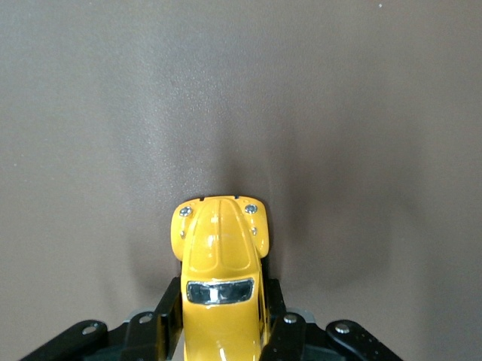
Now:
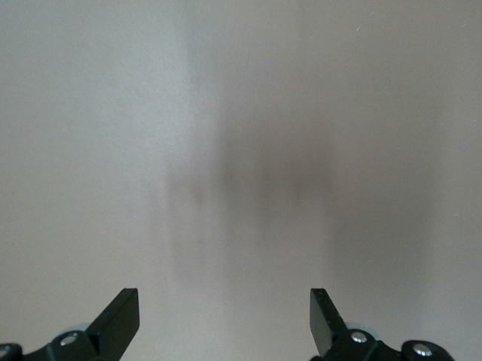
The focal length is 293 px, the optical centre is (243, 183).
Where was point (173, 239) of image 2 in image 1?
out of view
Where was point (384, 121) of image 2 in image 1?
[451, 173]
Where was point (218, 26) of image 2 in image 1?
[110, 31]
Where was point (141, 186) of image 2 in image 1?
[13, 321]
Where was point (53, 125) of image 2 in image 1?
out of view
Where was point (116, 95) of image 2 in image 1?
out of view
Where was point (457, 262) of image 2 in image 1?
out of view
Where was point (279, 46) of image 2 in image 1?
[230, 53]
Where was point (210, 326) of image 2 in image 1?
out of view
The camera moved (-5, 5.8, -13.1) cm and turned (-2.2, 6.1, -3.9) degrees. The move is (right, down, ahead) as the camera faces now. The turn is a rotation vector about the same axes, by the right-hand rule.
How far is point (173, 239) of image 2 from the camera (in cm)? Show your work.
In image 1: out of view, so can't triangulate
Depth by eye ≈ 29.1 cm
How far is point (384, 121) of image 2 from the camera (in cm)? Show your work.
In image 1: (451, 173)
Lens distortion: small
With the camera's turn undone = (451, 173) rotated by (2.2, -6.1, 3.9) degrees = (408, 175)
Shift in y = 175 − 121 = 54 px
Pixels from centre = 175 − 183 = -8 px
Depth = (focal length × move down − pixels from centre × move ahead) ÷ shift = (293 × 5.8 − (-8) × (-13.1)) ÷ 54 = (1699.4 − 104.8) ÷ 54 = 1594.6 ÷ 54 = 29.5 cm
